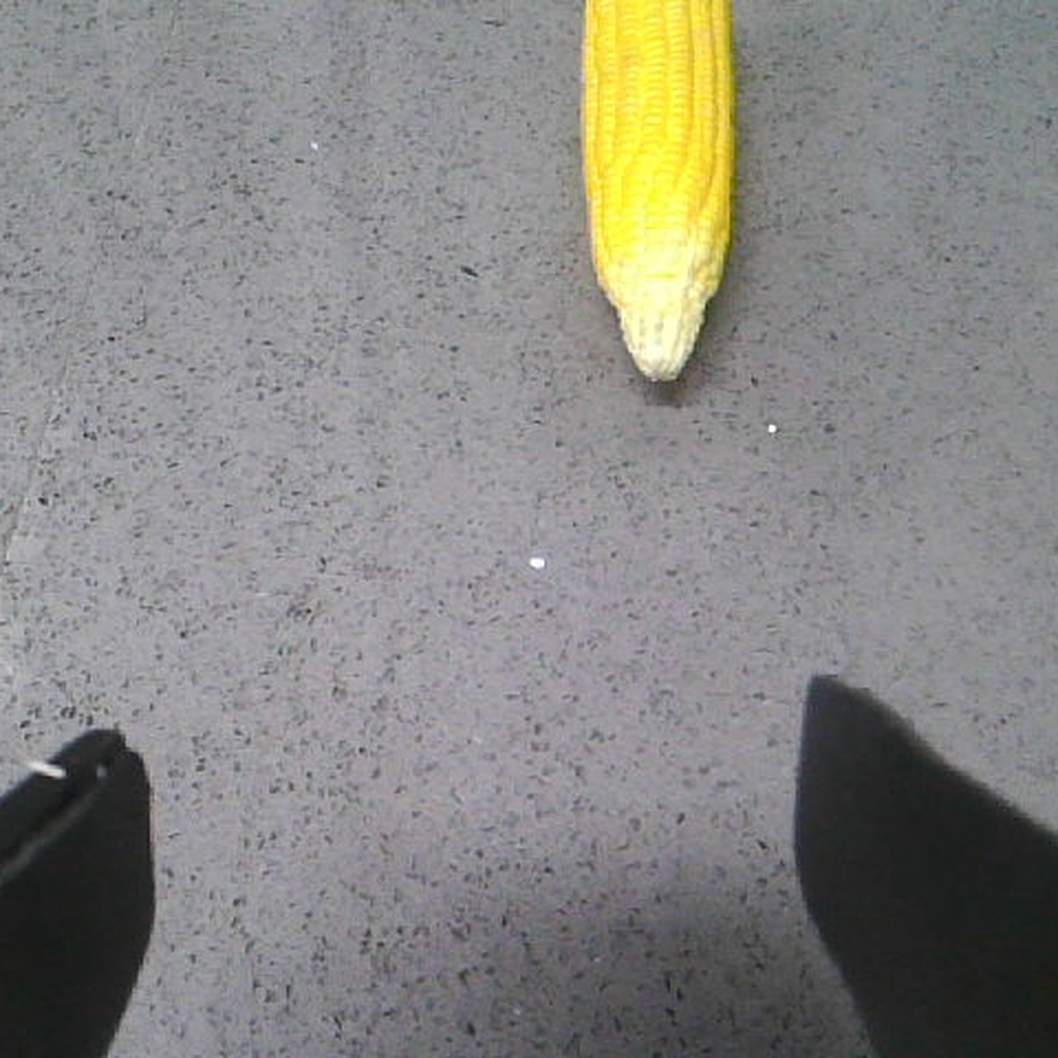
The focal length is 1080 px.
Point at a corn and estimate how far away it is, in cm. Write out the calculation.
Location: (655, 111)
Opposite edges: (587, 190), (730, 190)
Apparent span = 730 - 587 = 143 px
Real span ~ 4.4 cm
Depth = focal length * real span / apparent span = 1080 * 4.4 / 143 = 33.2 cm
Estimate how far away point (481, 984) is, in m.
0.251
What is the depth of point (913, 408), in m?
0.338
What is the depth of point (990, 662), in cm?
29.4
